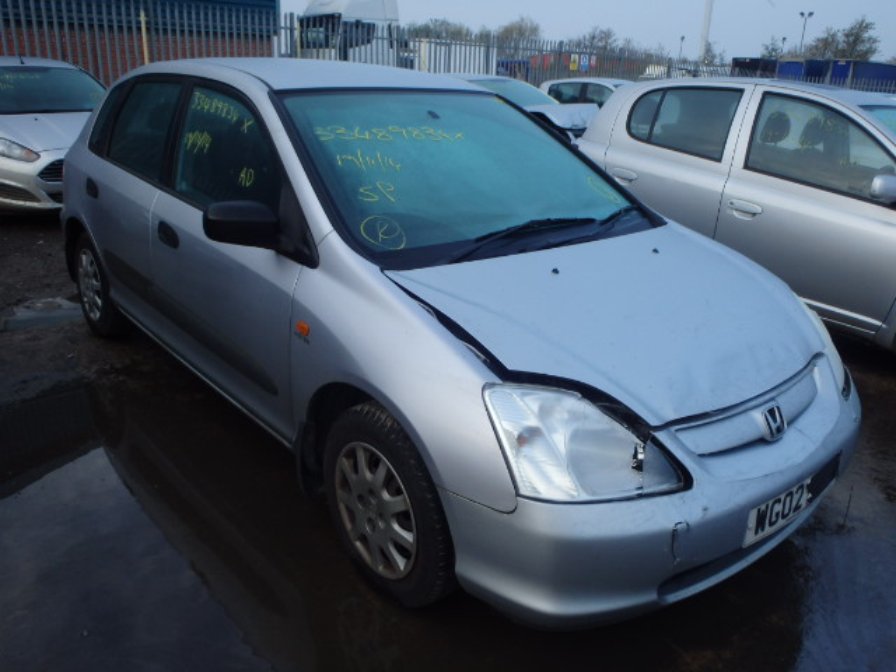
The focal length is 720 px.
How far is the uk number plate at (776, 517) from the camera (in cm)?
186.8
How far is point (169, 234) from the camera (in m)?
2.771
